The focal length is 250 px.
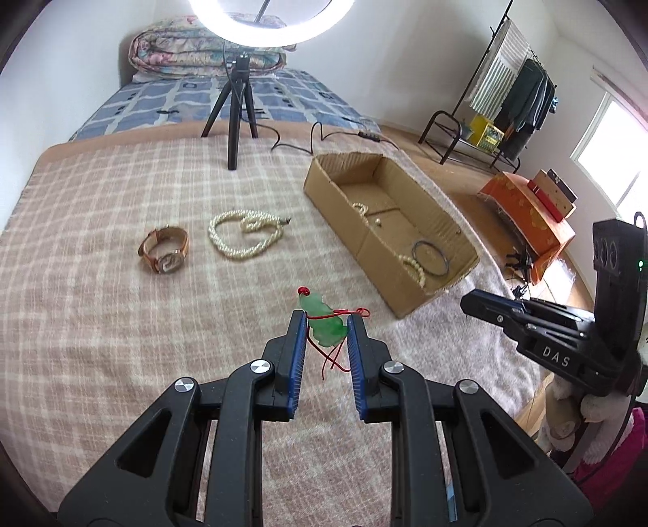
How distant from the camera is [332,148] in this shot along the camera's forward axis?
53.4 cm

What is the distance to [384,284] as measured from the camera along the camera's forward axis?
0.298 m

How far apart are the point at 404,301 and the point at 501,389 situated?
227 millimetres

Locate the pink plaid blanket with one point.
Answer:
(101, 324)

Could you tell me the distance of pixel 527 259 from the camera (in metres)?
1.046

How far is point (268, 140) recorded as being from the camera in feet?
1.577

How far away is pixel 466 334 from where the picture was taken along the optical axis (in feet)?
1.015

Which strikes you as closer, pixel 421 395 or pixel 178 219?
pixel 421 395

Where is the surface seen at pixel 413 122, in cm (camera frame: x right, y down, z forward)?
(81.6, -122.4, 196.0)

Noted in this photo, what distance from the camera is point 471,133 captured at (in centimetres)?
169.6

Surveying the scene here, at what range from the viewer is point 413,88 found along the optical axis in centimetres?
165.5

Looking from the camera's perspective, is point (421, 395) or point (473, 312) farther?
point (473, 312)

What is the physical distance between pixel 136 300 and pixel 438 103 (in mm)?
2511

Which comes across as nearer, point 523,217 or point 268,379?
point 268,379

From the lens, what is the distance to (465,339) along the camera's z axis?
0.304 m

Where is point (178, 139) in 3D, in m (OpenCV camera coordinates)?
(-0.292, -0.232, 0.399)

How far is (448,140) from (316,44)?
1.663m

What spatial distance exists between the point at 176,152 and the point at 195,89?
51.4 centimetres
